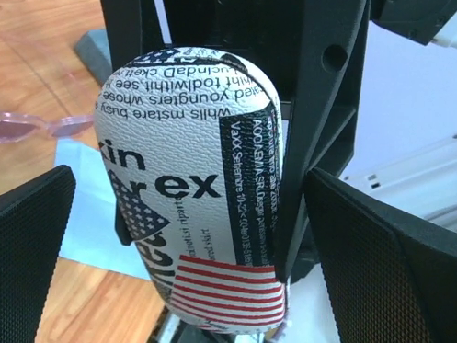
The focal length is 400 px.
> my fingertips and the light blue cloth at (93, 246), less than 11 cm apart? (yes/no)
no
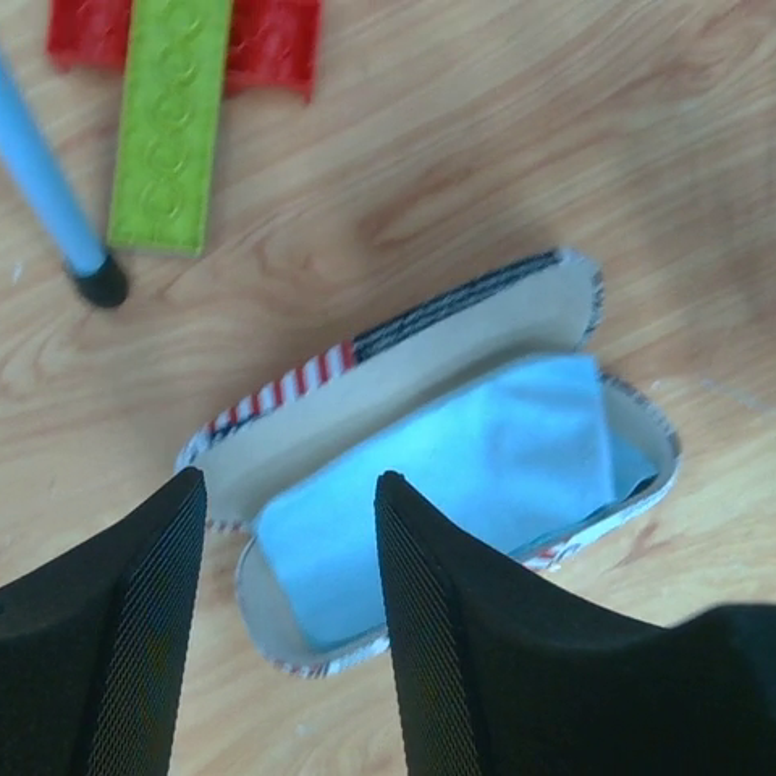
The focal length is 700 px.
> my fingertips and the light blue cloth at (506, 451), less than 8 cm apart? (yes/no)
no
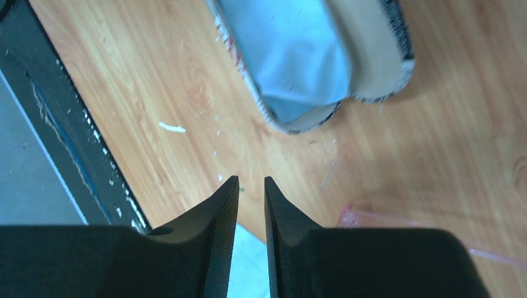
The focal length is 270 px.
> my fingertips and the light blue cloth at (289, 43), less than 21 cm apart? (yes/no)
yes
